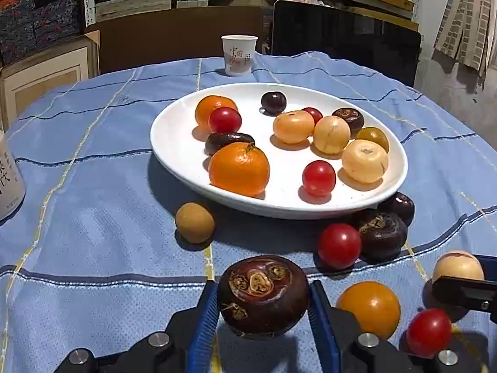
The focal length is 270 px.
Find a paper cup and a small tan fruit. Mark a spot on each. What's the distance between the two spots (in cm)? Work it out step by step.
Paper cup: at (239, 54), depth ~ 46.1 cm
Small tan fruit: at (194, 223), depth ~ 17.7 cm
Gap in the image plane ~ 32.7 cm
Depth gap = 46.1 - 17.7 = 28.4 cm
Total distance = sqrt(gap in the image plane**2 + depth gap**2) = sqrt(32.7**2 + 28.4**2) = 43.3 cm
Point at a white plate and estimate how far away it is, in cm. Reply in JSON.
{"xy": [178, 138], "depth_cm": 26.4}
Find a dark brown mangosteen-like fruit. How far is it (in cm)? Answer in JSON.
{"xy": [263, 295], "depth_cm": 10.7}
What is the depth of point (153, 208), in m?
0.210
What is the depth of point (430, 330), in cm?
12.3
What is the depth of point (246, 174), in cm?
18.9
